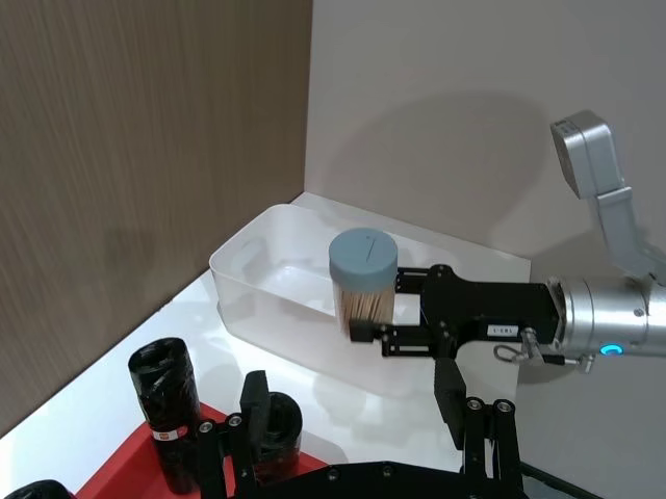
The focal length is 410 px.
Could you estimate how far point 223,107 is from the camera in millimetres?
595

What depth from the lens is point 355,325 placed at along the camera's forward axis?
29.7cm

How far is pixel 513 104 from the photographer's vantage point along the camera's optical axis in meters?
0.673

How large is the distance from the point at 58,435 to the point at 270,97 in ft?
1.831

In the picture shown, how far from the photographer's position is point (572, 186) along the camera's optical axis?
25.1 centimetres

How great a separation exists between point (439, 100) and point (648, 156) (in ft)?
1.103

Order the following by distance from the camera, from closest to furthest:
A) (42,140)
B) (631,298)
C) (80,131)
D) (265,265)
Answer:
(631,298), (42,140), (80,131), (265,265)

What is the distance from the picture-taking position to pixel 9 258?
0.384 metres

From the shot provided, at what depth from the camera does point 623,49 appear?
580 mm

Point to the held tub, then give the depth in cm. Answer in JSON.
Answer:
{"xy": [364, 276], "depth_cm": 27.5}

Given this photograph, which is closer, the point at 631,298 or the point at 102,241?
the point at 631,298

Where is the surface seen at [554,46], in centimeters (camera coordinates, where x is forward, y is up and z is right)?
(61.2, 29.8, 33.0)

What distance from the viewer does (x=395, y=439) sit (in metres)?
0.466

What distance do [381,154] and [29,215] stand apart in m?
0.595

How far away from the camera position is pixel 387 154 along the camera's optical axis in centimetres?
81.1

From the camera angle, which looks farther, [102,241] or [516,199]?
[516,199]

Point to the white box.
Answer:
(250,280)

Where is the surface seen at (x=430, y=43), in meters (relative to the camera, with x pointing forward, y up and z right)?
(0.682, 0.336, 0.159)

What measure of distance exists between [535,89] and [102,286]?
2.263ft
